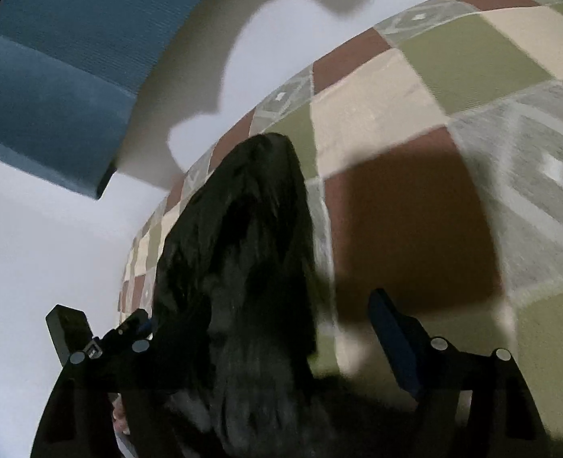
### How far does the camera sit from the spot at pixel (x=314, y=257)? [centimetres]
Around 16.5 centimeters.

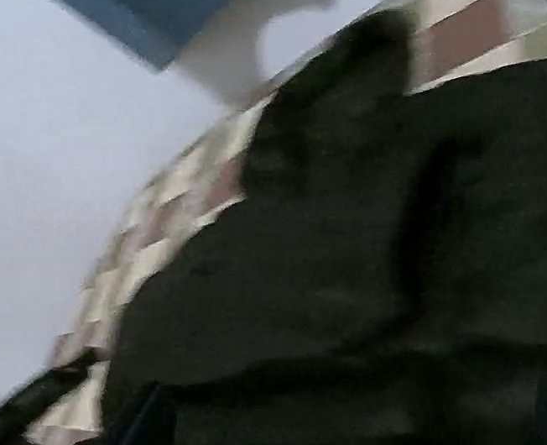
### How far does the camera sit from the spot at pixel (x=185, y=102)? [centimetres]
Around 96.9 centimeters.

